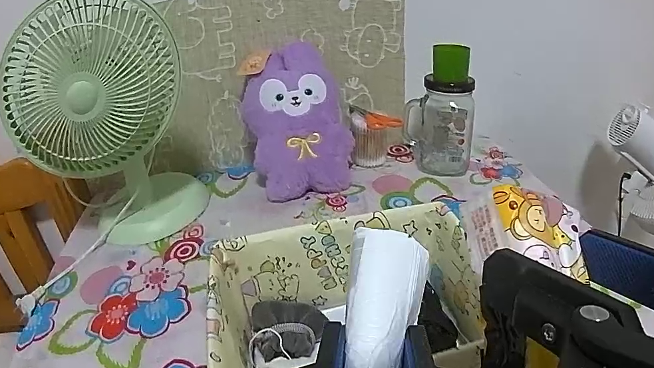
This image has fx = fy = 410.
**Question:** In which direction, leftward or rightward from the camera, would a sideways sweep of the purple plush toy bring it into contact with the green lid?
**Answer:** rightward

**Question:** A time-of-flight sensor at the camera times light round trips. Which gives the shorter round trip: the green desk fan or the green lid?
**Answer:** the green desk fan

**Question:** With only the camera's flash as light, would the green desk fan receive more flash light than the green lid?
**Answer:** yes

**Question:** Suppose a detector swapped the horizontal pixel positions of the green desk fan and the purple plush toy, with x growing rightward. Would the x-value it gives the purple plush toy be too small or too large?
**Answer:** too small

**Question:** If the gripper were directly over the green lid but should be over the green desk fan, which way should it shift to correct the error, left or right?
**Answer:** left

